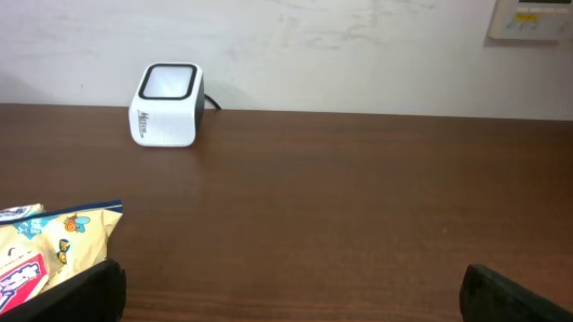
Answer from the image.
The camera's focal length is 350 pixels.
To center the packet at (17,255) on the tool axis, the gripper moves 19.7 centimetres to the left and 10.0 centimetres down.
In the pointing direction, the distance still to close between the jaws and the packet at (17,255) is 12.2 centimetres.
